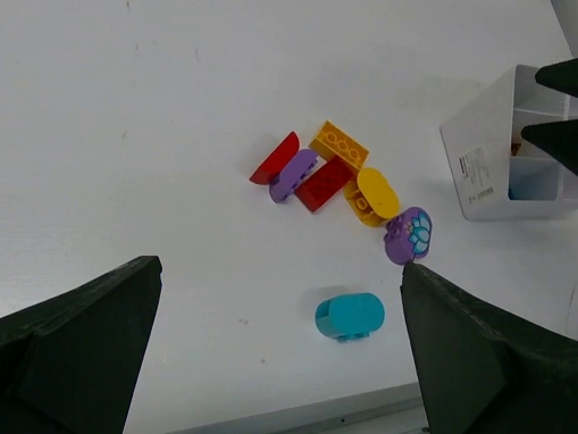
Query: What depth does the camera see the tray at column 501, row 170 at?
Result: 51.5 cm.
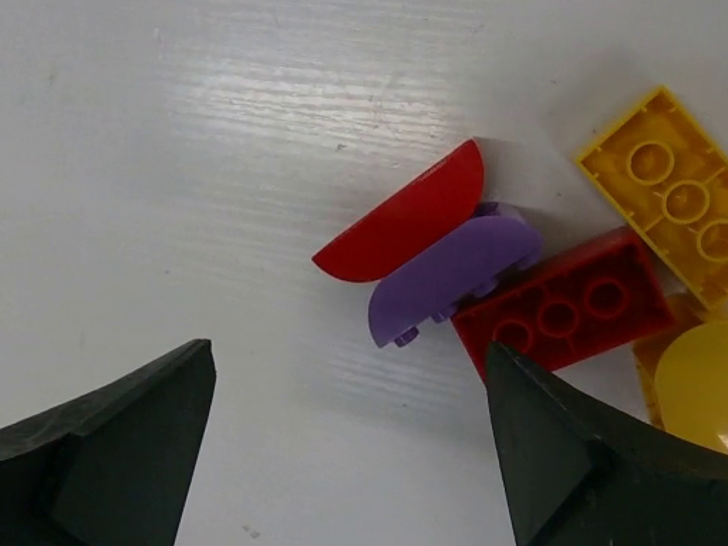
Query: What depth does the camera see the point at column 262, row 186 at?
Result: 21.2 cm.
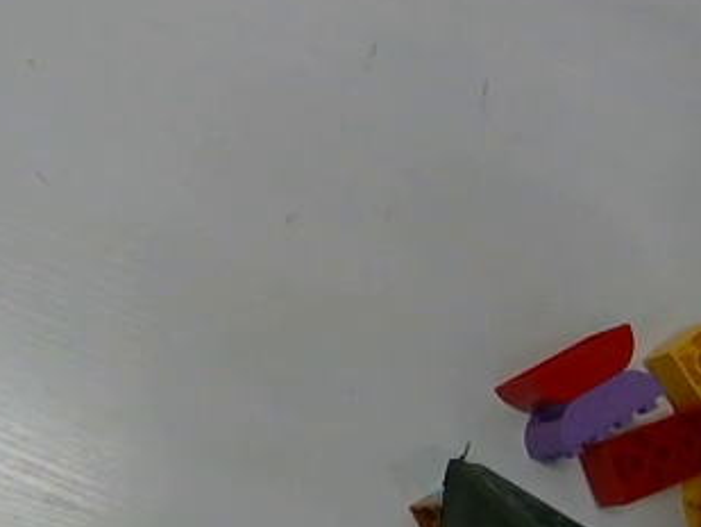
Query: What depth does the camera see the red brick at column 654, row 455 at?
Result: 43.9 cm.
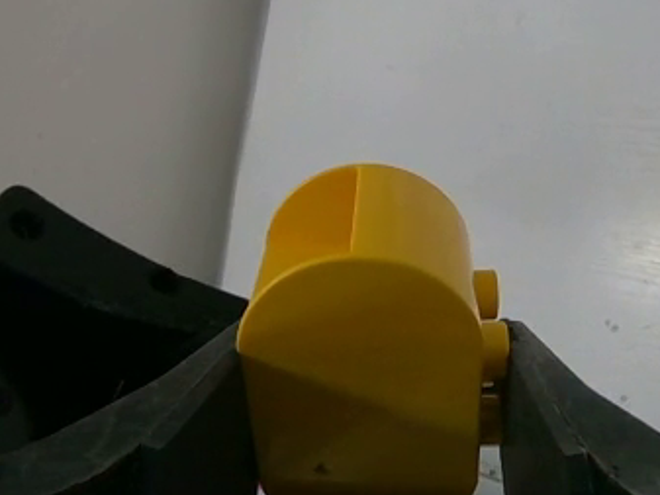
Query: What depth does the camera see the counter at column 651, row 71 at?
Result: 41.8 cm.
